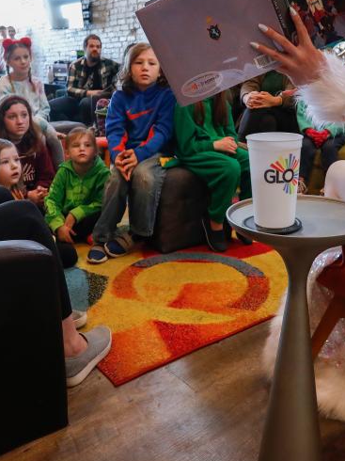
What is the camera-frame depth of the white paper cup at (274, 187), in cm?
80.7
